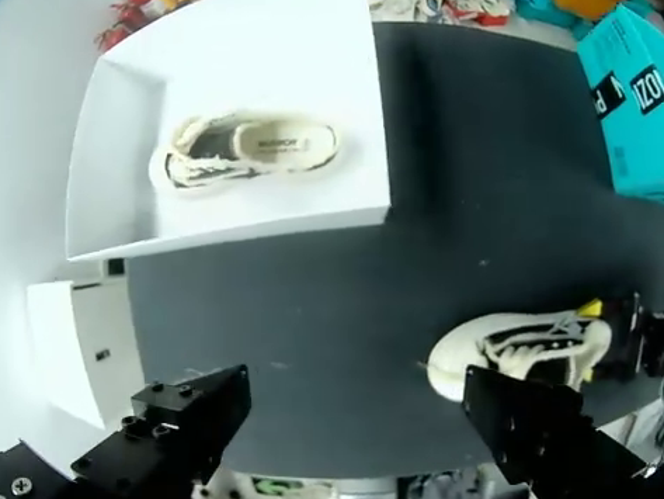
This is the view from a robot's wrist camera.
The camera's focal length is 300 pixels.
closest to cam between the white box at column 249, row 212 and the point at column 235, row 384? Format: JSON
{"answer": "point at column 235, row 384"}
closest to cam between the point at column 447, row 378 and the point at column 291, row 96? Format: JSON
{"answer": "point at column 447, row 378"}
The point at column 317, row 284 and the white box at column 249, row 212: distance? Use metres. Format: JSON
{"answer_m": 0.126}
distance from the point at column 447, row 378 to the point at column 291, row 96? Use metres. Format: JSON
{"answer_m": 0.403}
the depth at the point at column 487, row 158? Use metres. Format: JSON
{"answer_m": 0.329}
